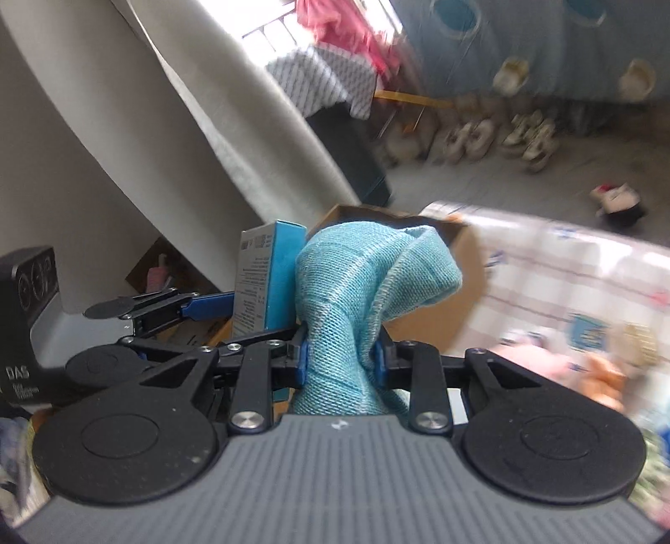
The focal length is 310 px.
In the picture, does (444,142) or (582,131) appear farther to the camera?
(444,142)

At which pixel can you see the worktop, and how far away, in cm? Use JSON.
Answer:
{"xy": [557, 272], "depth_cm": 39.4}

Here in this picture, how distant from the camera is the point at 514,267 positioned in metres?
0.446

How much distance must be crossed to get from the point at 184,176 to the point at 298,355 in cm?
89.7

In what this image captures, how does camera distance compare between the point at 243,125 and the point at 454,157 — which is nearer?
the point at 243,125

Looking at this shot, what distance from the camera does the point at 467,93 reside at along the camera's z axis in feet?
4.607

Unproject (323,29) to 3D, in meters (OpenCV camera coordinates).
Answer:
(-0.113, -1.342, 1.494)

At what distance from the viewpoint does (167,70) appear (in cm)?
58.9

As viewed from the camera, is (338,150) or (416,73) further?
(416,73)

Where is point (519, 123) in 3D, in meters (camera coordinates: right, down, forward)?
(0.856, -0.647, 1.248)

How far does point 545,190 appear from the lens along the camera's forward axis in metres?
1.034

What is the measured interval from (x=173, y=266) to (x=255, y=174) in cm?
63.1

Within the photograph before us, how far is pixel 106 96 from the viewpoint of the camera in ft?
1.983

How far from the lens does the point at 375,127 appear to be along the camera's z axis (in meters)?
1.789

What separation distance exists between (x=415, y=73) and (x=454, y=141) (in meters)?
0.550

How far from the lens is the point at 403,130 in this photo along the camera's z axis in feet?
5.672

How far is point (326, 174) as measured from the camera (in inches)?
40.25

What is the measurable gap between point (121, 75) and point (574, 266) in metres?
1.130
